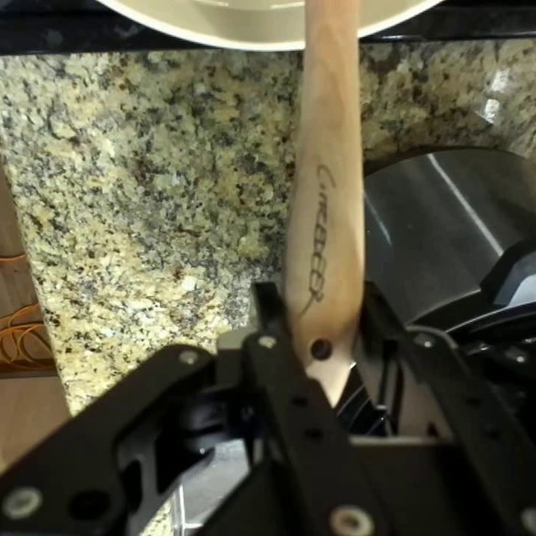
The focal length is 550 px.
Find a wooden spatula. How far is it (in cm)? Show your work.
Location: (328, 187)
Edges: (291, 200), (363, 204)
Size in the image = sqrt((363 - 291)^2 + (204 - 200)^2) = 72 px
Physical size ≈ 2.1 cm
Distance from the camera = focal length * physical size / size in the image = 550 * 2.1 / 72 = 16.0 cm
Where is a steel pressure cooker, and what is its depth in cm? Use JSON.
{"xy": [426, 223], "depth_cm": 31.8}
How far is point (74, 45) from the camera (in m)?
0.29
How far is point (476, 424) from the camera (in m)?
0.09
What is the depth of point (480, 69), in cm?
38.0
